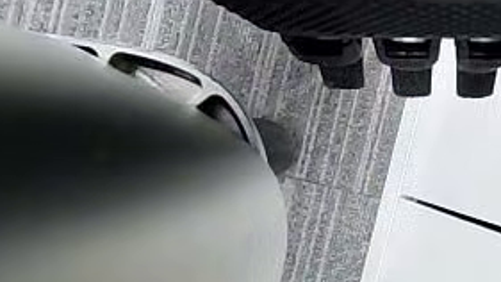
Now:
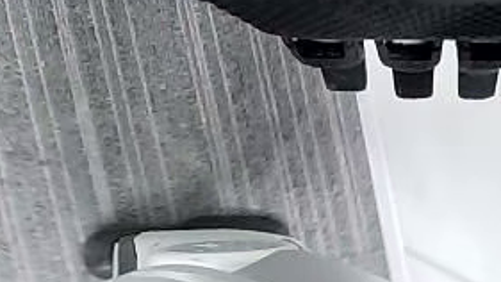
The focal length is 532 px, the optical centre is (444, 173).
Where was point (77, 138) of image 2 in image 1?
out of view
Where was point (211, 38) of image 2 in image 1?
out of view
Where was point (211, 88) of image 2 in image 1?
out of view
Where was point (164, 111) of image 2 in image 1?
out of view
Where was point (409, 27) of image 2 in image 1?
on the gripper
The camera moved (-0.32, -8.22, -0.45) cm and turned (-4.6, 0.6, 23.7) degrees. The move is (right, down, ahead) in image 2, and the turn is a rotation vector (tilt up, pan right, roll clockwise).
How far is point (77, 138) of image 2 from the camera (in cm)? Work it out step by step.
Match in image 1: out of view, so can't triangulate
Depth ≈ 55.2 cm
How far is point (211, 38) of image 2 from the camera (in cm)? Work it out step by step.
Match in image 1: out of view, so can't triangulate
Depth ≈ 58.6 cm
